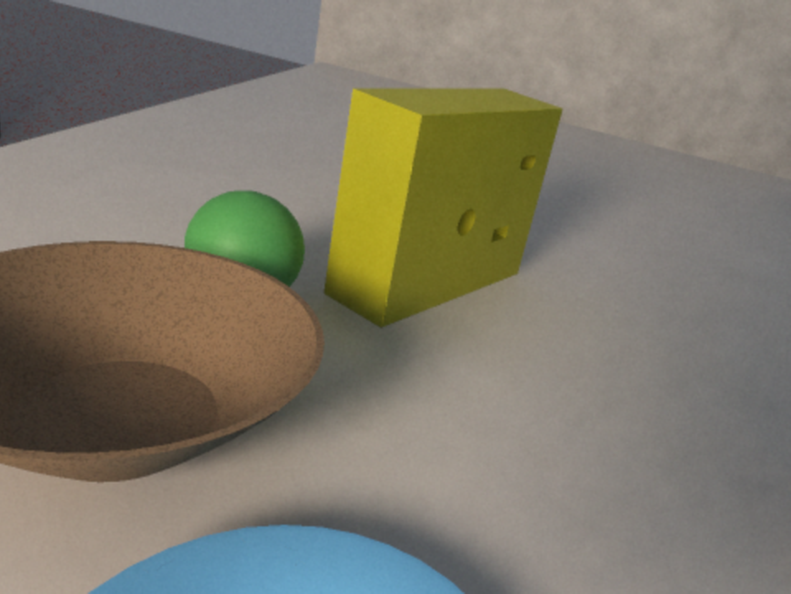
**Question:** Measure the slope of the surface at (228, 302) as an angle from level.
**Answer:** 49°.

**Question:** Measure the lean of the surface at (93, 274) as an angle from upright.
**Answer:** 40°.

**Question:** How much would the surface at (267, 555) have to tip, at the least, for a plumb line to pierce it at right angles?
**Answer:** 14°.

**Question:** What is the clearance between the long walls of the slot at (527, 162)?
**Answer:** 10 mm.

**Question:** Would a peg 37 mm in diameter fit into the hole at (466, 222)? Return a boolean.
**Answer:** False

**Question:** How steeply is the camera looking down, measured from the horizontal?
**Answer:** 26°.

